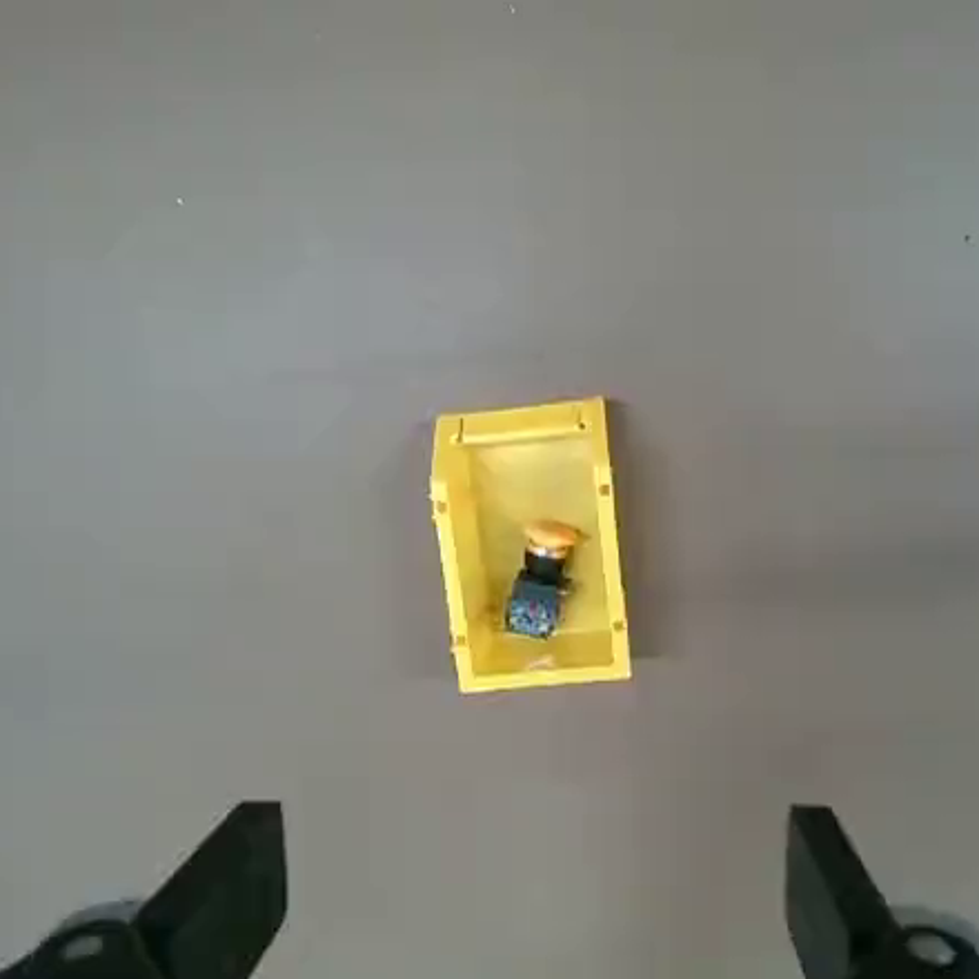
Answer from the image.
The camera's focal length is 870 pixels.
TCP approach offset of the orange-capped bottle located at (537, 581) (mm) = 436
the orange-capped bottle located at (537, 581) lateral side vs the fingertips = left
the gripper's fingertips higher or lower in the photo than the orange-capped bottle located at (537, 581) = lower
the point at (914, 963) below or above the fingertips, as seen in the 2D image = below
